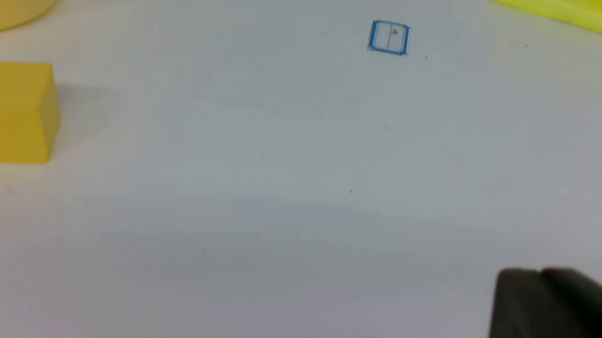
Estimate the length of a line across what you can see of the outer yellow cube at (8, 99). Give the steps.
Actual size ~ 4.9 cm
Edge pixels: (8, 61), (8, 161)
Apparent size = 161 - 61 = 100 px
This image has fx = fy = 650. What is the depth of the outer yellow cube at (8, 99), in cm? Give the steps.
Depth = focal length * actual size / apparent size = 650 * 4.9 / 100 = 31.9 cm
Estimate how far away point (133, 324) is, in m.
0.271
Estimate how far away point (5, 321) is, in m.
0.266
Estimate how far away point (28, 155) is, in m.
0.326
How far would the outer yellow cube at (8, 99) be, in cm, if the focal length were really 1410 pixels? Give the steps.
Depth = focal length * actual size / apparent size = 1410 * 4.9 / 100 = 69.1 cm
